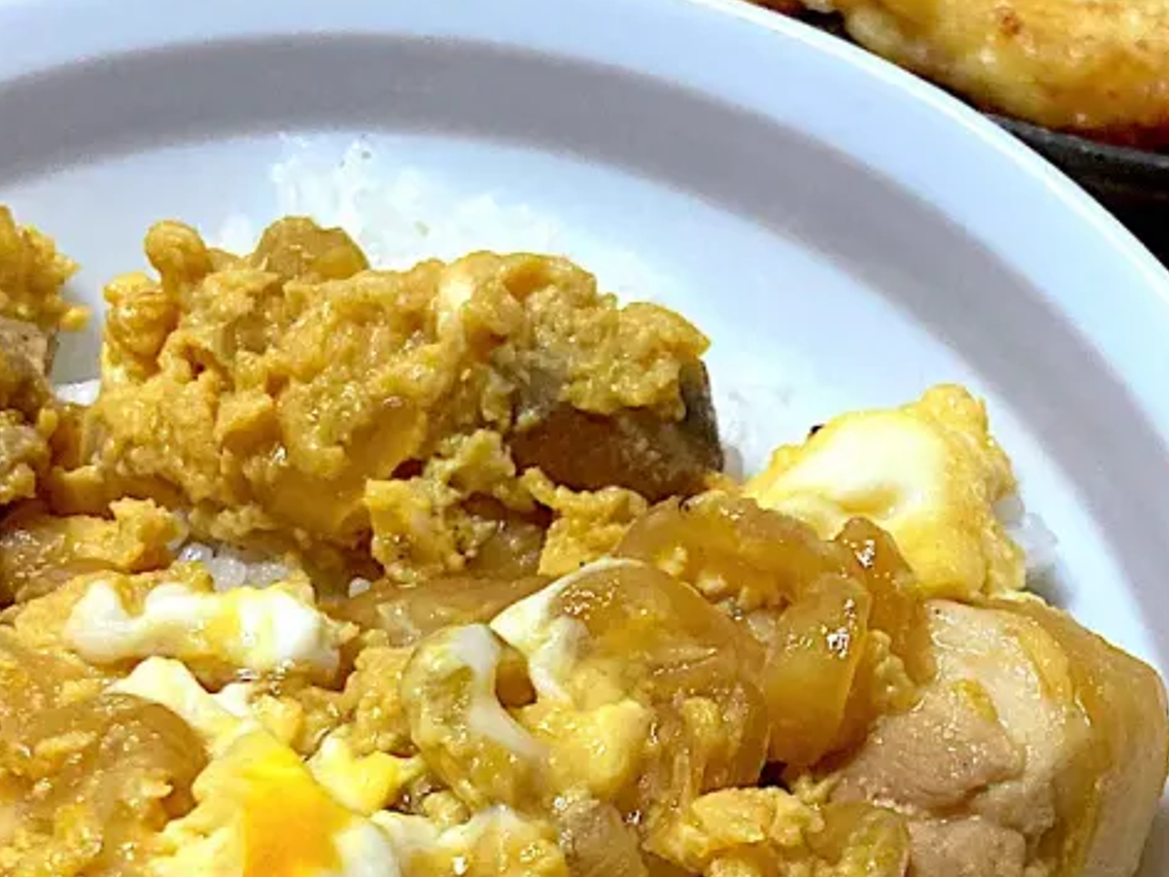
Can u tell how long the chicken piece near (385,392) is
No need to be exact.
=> Around 62 millimetres long.
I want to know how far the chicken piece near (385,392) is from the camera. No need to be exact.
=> About 318 millimetres.
